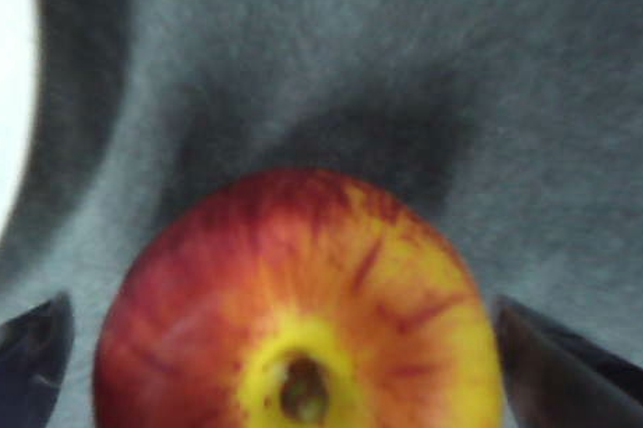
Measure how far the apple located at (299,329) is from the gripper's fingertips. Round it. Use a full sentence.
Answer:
The Euclidean distance from the gripper fingertips to the apple located at (299,329) is 4 cm.
